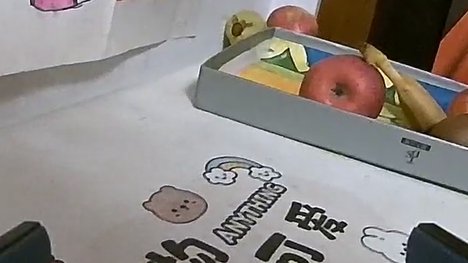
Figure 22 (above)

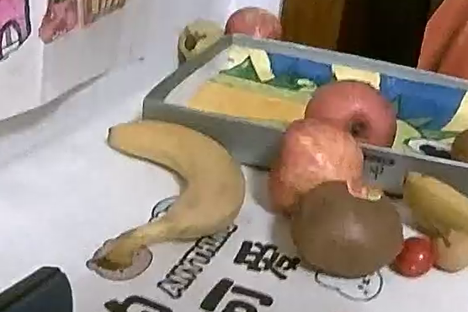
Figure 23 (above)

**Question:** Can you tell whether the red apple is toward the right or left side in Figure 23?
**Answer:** right

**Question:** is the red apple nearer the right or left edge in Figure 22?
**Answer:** right

